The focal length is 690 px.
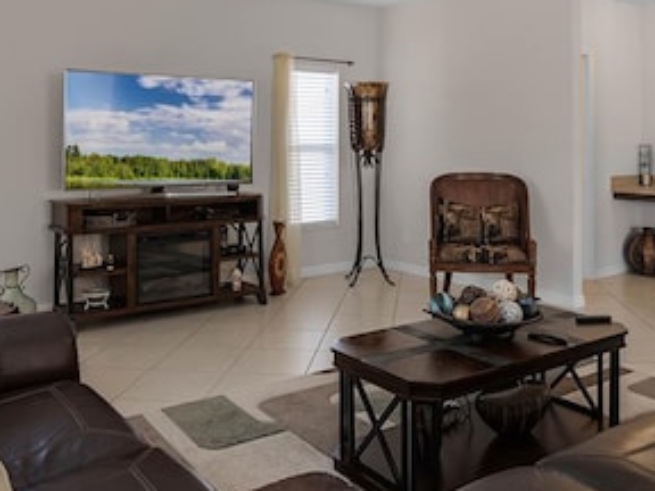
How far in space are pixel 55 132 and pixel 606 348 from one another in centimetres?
392

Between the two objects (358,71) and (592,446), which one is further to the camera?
(358,71)

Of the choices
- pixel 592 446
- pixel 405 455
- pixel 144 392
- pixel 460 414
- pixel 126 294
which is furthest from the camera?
pixel 126 294

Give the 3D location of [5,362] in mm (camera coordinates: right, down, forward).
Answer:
(-985, 348, 2187)

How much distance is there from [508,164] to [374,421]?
3.44m

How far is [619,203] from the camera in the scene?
637 centimetres

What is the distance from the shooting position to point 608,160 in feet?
20.7

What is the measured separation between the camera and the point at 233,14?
5.53 m

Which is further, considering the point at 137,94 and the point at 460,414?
the point at 137,94

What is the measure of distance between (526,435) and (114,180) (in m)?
3.46

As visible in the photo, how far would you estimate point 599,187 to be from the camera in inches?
246

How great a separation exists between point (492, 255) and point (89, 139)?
3008mm

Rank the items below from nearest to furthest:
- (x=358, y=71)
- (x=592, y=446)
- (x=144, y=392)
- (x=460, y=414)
(x=592, y=446) < (x=460, y=414) < (x=144, y=392) < (x=358, y=71)

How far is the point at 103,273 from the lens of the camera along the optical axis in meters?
4.84

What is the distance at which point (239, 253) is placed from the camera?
5372 millimetres

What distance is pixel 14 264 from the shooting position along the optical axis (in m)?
4.80

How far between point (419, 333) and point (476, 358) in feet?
1.28

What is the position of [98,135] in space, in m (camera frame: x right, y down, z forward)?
(-1.63, -0.80, 4.88)

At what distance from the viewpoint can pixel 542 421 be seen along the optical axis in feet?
9.47

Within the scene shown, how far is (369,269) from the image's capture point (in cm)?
661

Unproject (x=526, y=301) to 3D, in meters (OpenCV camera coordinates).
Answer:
(0.82, 0.22, 2.84)

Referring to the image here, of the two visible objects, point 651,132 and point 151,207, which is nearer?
point 151,207

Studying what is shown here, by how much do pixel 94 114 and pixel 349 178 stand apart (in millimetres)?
2505
